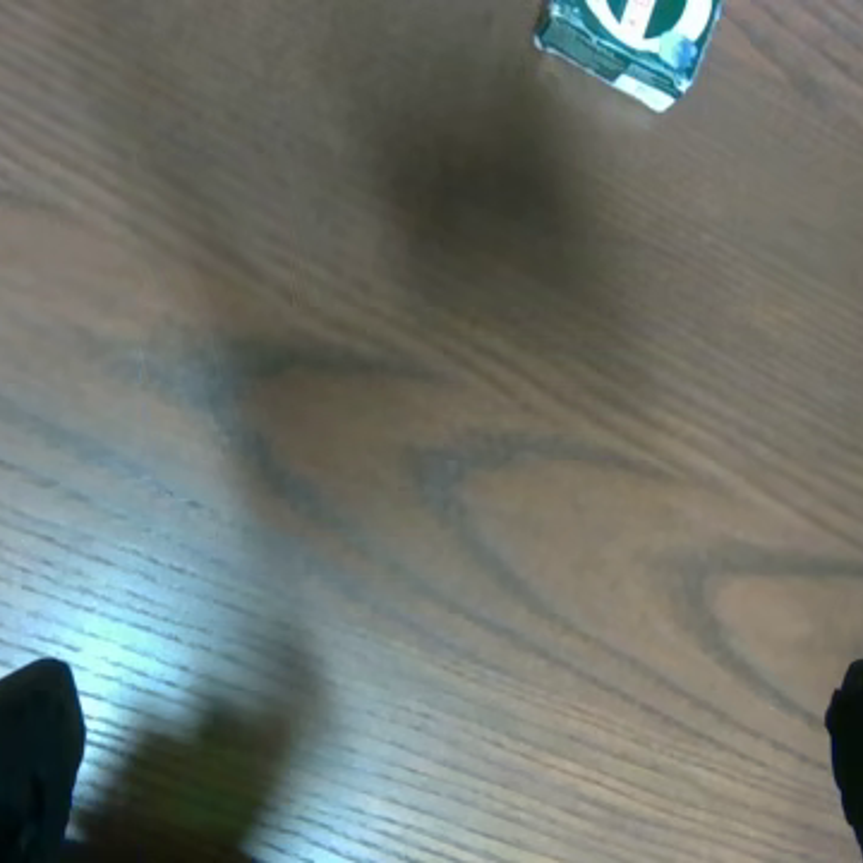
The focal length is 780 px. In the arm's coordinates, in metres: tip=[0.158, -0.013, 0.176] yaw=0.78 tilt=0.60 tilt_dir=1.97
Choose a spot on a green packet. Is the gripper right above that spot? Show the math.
Green packet: pixel (631, 39)
Where the gripper would land: (314, 575)
Gap right in the picture ≈ 0.109 m
Gap up in the picture ≈ 0.200 m
Picture right, in the arm's axes = (cos(yaw), sin(yaw)) = (cos(0.78), sin(0.78)) = (0.711, 0.703)
Picture up, in the arm's axes = (-sin(yaw), cos(yaw)) = (-0.703, 0.711)
Move = gap right * picture right + gap up * picture up = 0.109 * (0.711, 0.703) + 0.200 * (-0.703, 0.711) = (-0.063, 0.219) m
Goal = tip + move = (0.158, -0.013) + (-0.063, 0.219) = (0.095, 0.206) m
Length of the move = sqrt((-0.063)^2 + 0.219^2) = 0.228 m
Lined up (within 0.02 m)? 0.228 >= 0.02, so no
